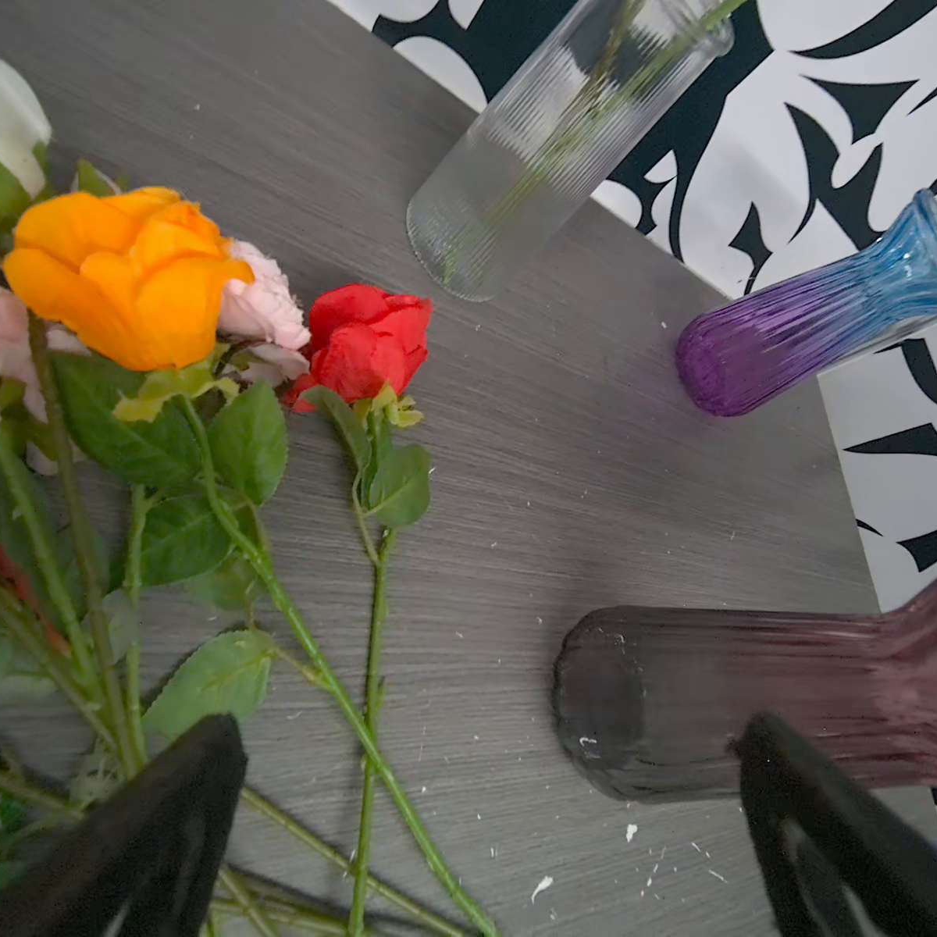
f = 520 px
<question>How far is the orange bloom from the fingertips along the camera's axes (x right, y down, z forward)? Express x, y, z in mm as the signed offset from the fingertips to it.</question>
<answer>(-117, -106, 77)</answer>
